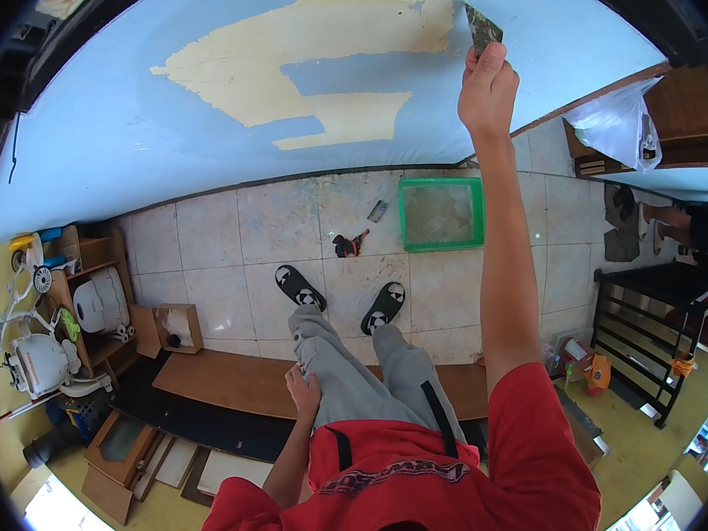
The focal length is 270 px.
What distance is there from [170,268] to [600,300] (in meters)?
2.795

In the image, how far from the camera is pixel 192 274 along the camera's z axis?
52.74 inches

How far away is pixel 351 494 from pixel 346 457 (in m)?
0.175

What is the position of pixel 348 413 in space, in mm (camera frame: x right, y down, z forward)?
(-13, 328, 541)

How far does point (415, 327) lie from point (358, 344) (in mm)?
307

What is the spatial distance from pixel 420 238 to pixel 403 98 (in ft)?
2.757

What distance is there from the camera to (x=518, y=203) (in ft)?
0.834

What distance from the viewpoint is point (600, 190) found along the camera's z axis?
1.183 metres

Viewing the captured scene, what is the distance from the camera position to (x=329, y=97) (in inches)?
15.99

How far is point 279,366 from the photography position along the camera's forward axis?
4.584 ft

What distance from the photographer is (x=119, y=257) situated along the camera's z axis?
1.320m

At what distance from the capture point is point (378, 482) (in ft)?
0.774

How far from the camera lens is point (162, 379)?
1.156 metres

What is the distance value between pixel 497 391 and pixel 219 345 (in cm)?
153.8

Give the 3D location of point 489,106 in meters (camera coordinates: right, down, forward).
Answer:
(0.134, -0.159, 0.213)

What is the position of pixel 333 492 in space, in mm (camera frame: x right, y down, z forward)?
(-24, 252, 223)

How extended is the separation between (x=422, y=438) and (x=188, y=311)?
4.564 feet

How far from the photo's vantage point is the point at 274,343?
1378 mm
